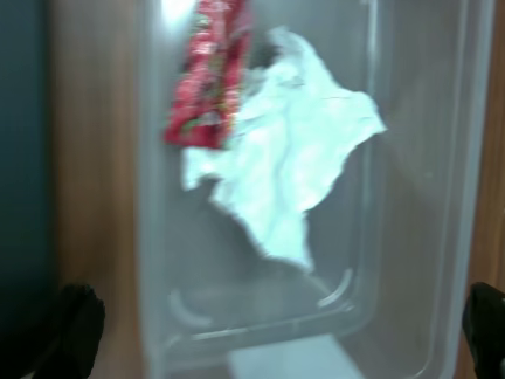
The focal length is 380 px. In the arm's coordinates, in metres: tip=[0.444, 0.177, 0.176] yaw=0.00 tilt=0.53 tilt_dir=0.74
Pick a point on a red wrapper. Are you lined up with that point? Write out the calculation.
Red wrapper: pixel (208, 88)
Where the gripper would land: (177, 190)
Gap right in the image ≈ 0.017 m
Gap up in the image ≈ 0.069 m
Image right, in the arm's axes = (cos(yaw), sin(yaw)) = (cos(0.00), sin(0.00)) = (1.000, 0.000)
Image up, in the arm's axes = (-sin(yaw), cos(yaw)) = (0.000, 1.000)
Move = gap right · image right + gap up · image up = 0.017 · (1.000, 0.000) + 0.069 · (0.000, 1.000) = (0.017, 0.069) m
Target = tip + move = (0.444, 0.177) + (0.017, 0.069) = (0.461, 0.246) m
Distance to move = √(0.017² + 0.069²) = 0.071 m
Lined up (within 0.02 m)? 0.071 ≥ 0.02, so no
